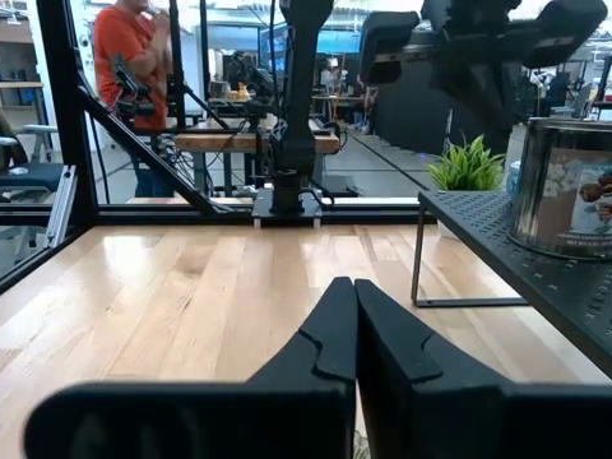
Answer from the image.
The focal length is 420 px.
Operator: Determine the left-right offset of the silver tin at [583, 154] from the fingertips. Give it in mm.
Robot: Close to 158 millimeters right.
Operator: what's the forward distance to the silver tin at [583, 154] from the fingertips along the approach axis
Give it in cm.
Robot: Close to 16.6 centimeters.
